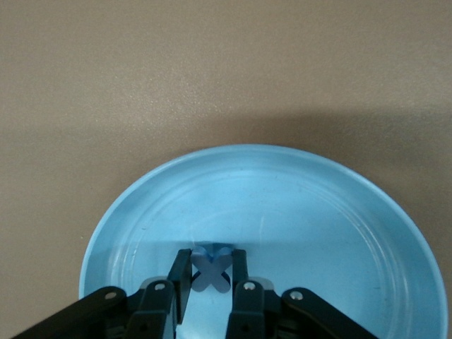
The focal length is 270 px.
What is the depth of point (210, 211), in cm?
16.3
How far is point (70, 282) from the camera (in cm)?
18.9
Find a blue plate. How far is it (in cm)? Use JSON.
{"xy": [316, 227], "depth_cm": 15.8}
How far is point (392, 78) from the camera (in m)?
0.143
